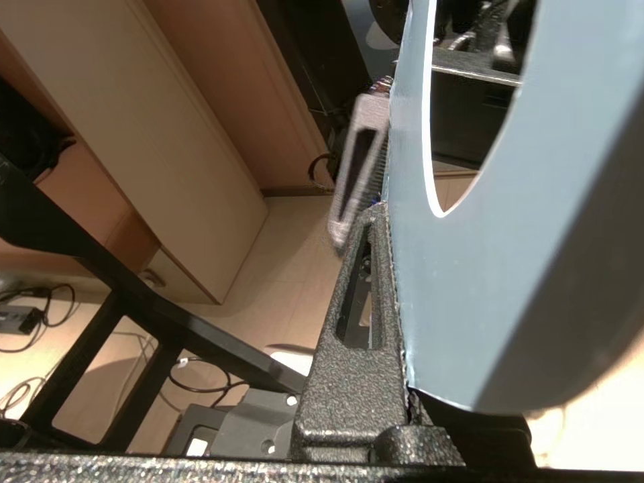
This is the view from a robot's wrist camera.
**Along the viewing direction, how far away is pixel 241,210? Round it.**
Around 1.4 m

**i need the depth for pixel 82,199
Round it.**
Around 1.2 m

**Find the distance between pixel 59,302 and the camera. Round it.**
Around 1.6 m

